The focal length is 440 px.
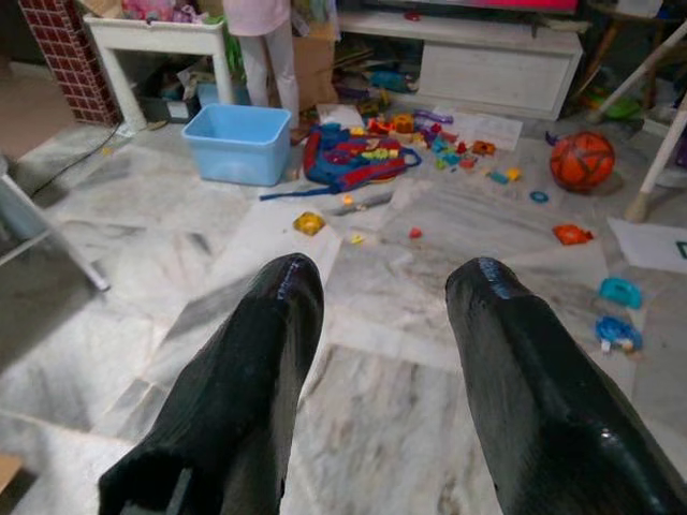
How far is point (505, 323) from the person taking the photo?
0.072 metres

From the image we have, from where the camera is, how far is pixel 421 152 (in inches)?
62.66

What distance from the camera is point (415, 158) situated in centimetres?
155.8

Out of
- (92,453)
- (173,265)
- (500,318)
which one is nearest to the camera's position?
(500,318)

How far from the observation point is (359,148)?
1569 millimetres

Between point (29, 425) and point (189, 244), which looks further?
point (189, 244)

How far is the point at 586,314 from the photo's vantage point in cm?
106.6

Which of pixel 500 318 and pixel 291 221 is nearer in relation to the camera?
pixel 500 318

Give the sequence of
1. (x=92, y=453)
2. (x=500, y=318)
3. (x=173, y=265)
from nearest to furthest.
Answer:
1. (x=500, y=318)
2. (x=92, y=453)
3. (x=173, y=265)

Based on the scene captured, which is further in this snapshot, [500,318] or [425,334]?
[425,334]

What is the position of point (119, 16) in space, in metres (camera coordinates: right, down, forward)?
(-0.766, -0.815, 1.487)

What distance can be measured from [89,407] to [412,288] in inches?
30.99

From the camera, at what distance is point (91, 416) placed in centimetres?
90.4

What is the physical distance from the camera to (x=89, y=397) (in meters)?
0.933

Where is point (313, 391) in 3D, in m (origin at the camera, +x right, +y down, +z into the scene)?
(-0.062, 0.298, 0.941)

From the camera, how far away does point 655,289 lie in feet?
3.712

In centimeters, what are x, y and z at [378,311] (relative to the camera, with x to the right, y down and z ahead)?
(8.9, 14.5, 108.5)

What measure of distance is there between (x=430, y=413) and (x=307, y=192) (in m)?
0.812

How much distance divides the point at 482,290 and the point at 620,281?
4.100 ft

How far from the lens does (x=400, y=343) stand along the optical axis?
101.6cm

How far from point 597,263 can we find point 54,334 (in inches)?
55.84

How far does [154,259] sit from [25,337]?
0.348 metres

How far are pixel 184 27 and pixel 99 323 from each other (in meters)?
1.005
